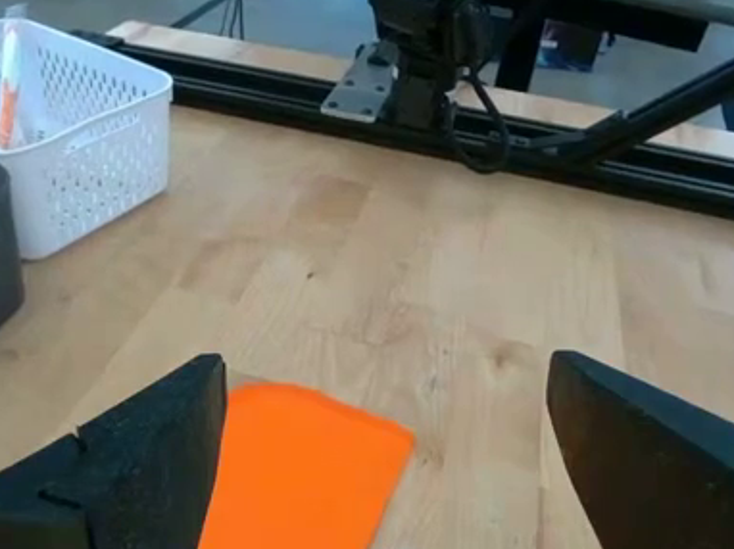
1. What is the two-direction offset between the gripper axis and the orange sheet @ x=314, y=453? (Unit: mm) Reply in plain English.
In the gripper frame, pointing the fingers straight at the orange sheet @ x=314, y=453 calls for a shift of 16 mm left and 134 mm down.
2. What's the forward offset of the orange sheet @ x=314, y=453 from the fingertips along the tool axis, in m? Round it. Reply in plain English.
Depth-wise, along the approach, the orange sheet @ x=314, y=453 lies in front of the fingers by 0.16 m.
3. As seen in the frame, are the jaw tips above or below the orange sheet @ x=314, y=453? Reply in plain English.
The jaw tips appear above the orange sheet @ x=314, y=453 in the frame.
